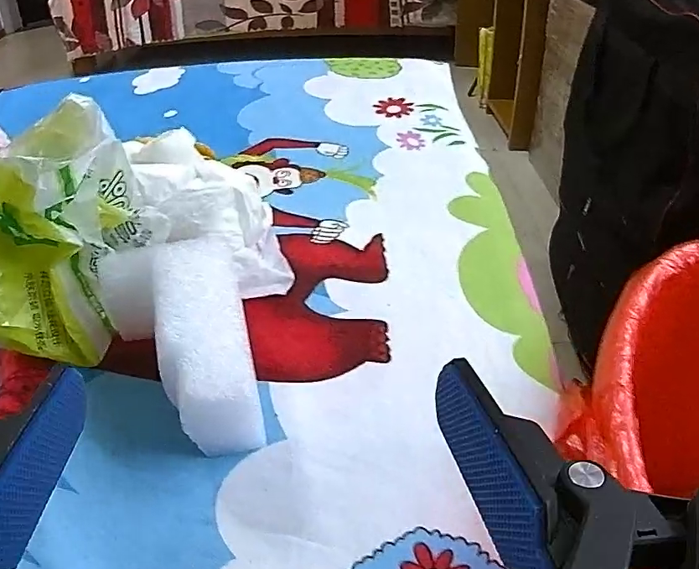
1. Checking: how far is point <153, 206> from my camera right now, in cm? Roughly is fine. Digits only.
23
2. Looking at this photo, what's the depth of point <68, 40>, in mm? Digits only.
1994
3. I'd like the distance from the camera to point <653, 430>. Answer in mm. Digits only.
302
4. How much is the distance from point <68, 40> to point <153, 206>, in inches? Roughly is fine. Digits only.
95
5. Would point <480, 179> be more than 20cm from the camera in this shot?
Yep.
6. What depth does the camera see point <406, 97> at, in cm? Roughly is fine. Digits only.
45
